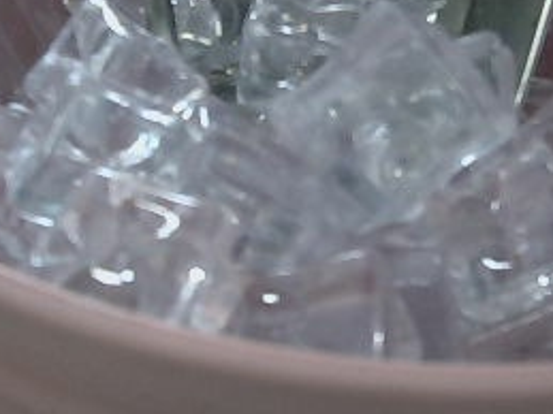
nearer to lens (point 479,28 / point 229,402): Point 229,402.
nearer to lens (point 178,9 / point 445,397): Point 445,397.
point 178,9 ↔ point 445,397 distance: 0.112 m.
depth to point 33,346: 0.107 m.
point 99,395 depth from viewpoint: 0.110 m.
